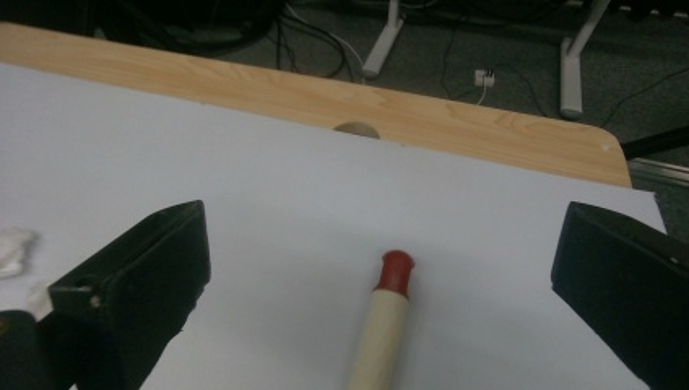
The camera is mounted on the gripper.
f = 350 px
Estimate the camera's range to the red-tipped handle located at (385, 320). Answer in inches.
8.0
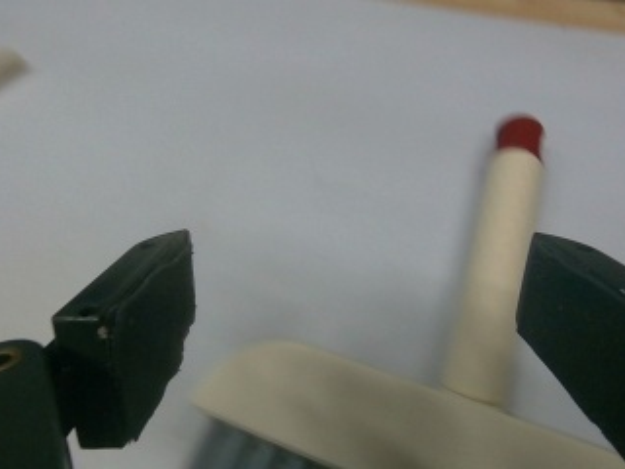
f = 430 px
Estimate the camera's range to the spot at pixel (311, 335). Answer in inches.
6.6
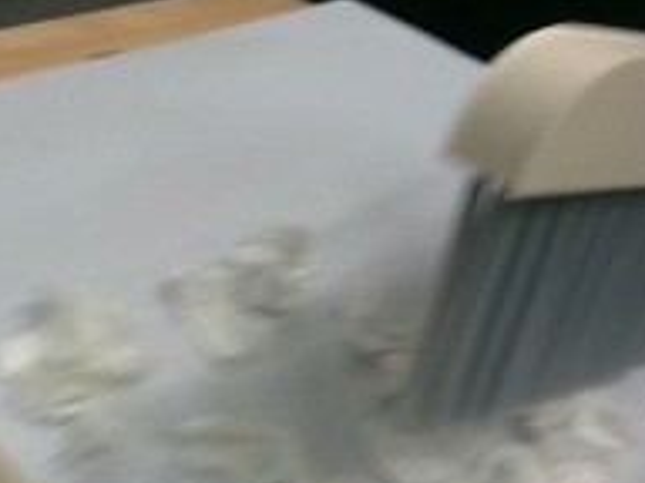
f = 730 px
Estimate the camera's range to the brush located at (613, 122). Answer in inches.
6.3
